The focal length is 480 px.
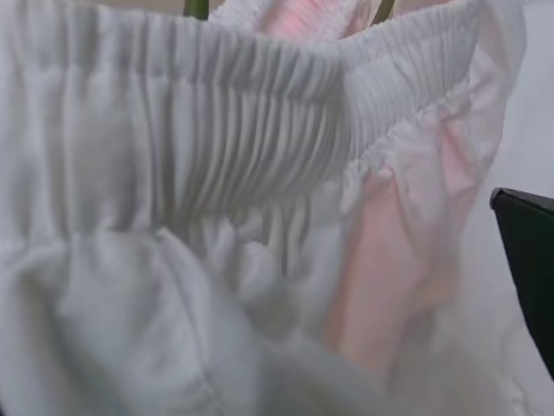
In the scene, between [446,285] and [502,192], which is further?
[446,285]

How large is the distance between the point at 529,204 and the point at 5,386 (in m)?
0.09

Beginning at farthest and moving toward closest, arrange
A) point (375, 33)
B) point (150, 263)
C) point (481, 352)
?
point (481, 352), point (375, 33), point (150, 263)

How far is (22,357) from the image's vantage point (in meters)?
0.07

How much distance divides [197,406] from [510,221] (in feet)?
0.23

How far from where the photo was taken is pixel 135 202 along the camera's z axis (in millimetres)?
87

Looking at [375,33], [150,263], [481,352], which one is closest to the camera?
[150,263]

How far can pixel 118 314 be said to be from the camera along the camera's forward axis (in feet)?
0.24

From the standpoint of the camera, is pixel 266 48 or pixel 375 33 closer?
pixel 266 48

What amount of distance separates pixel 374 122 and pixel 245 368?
7.9cm

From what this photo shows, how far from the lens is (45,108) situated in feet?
0.26

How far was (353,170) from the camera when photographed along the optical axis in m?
0.12

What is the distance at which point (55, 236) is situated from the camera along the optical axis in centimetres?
7.8

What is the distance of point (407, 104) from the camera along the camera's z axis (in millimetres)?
139

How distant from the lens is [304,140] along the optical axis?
4.17 inches

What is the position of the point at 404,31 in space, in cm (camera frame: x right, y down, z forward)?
(3.6, -5.0, 13.2)

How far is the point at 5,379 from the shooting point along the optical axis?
0.208 ft

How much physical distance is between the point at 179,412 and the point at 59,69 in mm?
58

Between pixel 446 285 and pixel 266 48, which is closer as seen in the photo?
pixel 266 48

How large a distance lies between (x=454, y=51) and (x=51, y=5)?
11.7cm

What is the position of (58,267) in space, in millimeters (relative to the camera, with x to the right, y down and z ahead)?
(-33, 9, 74)

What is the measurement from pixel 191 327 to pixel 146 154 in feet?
0.11

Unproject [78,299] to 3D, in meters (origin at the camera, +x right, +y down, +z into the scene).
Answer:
(-0.029, 0.014, 0.073)
